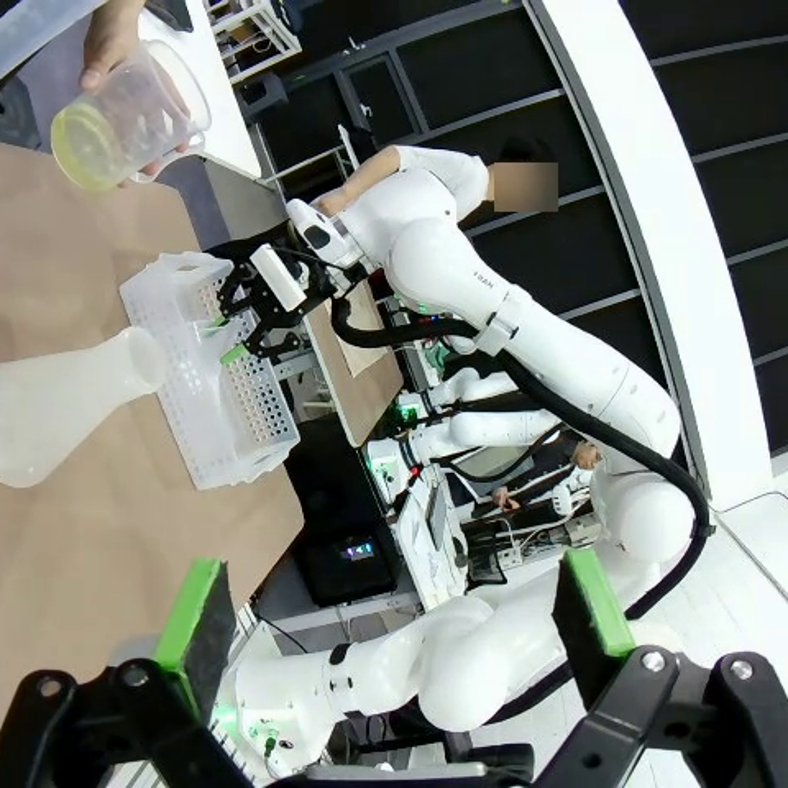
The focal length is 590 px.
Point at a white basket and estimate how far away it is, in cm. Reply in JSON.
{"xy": [229, 417], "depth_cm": 82.5}
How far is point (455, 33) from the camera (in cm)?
409.6
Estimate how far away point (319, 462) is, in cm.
200.3
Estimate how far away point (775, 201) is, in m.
3.73
